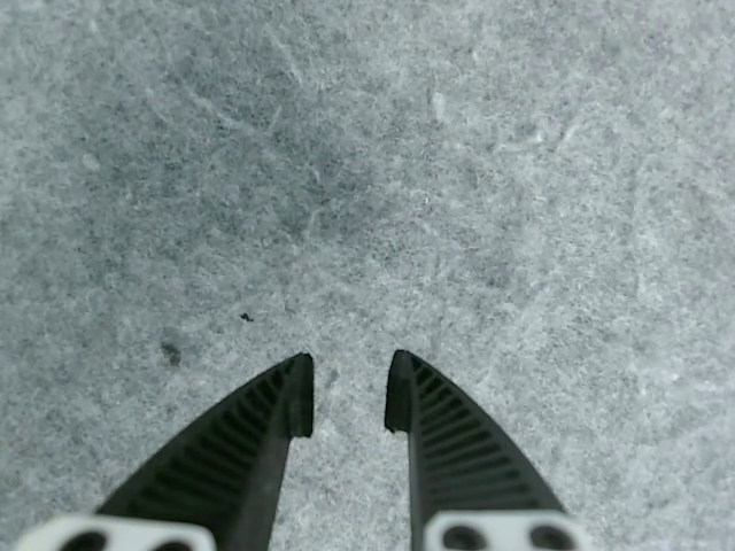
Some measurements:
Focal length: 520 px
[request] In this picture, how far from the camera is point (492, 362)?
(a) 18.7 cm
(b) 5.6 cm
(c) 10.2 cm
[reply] (a)
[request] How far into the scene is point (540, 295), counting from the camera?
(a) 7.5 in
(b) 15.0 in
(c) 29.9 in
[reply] (a)
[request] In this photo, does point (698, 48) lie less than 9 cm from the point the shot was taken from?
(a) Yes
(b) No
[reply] (b)
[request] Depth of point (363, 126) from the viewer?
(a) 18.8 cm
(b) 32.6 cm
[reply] (a)
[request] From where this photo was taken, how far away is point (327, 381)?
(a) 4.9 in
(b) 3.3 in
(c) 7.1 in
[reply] (c)
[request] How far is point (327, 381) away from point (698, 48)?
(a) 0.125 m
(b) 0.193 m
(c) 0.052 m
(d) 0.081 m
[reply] (b)
